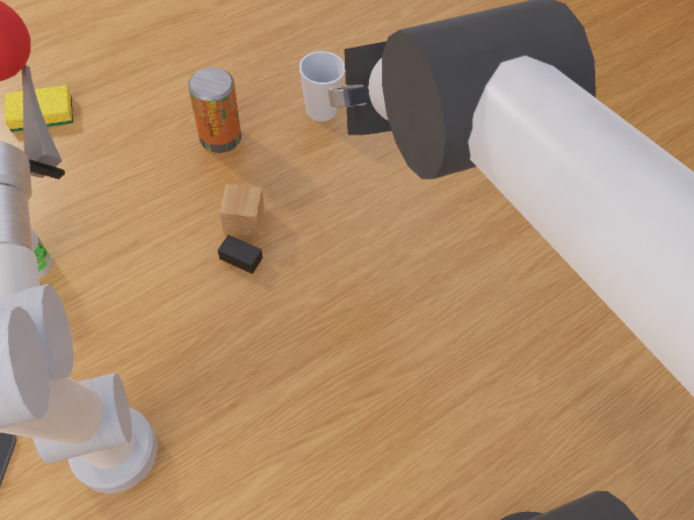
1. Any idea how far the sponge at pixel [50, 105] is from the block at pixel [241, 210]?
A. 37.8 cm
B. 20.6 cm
A
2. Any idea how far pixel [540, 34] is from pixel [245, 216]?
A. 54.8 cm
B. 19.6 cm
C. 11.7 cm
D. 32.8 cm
A
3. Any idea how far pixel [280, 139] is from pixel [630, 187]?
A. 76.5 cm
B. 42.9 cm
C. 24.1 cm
A
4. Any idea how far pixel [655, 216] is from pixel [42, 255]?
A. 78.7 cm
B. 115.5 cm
A
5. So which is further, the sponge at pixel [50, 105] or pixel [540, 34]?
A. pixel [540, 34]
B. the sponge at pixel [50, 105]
B
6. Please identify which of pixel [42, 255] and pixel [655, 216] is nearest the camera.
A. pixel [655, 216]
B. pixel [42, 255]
A
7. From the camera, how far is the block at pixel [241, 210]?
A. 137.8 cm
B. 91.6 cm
B
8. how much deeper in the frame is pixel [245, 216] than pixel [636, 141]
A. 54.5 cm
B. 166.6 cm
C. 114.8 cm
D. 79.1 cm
A
